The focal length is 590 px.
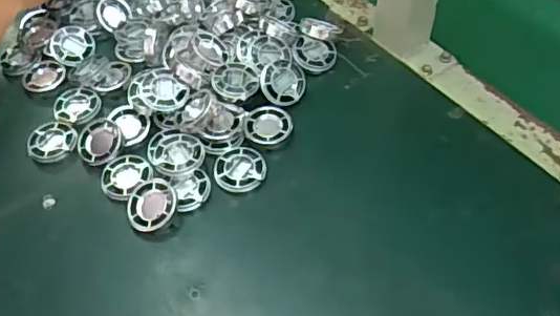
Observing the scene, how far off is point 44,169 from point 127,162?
70 millimetres

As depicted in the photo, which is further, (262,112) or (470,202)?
(262,112)

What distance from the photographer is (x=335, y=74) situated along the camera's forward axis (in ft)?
1.707

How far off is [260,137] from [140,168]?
99 millimetres

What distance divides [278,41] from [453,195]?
19.7 cm

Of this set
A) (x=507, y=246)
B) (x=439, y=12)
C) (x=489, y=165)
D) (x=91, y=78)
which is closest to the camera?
(x=507, y=246)

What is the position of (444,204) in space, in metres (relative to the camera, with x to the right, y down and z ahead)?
(0.119, 0.033, 0.436)

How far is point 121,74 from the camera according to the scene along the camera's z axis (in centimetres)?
52.5

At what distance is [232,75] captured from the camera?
489 mm

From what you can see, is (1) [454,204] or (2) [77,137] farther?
(2) [77,137]

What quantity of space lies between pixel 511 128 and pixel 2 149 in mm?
419

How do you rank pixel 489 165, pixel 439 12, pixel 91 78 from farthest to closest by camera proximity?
pixel 439 12 → pixel 91 78 → pixel 489 165

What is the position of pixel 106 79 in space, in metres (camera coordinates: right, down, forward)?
(-0.156, -0.071, 0.519)

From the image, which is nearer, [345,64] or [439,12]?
[345,64]

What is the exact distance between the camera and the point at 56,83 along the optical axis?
1.715ft

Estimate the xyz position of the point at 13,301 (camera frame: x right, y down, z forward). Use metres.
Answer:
(-0.184, 0.099, 0.402)

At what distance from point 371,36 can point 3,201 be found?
13.90 inches

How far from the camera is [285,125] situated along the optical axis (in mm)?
476

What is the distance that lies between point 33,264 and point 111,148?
0.105 meters

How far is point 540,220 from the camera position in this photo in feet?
1.388

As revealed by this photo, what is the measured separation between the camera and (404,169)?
461 mm

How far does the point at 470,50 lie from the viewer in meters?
0.691

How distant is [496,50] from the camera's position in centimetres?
68.0
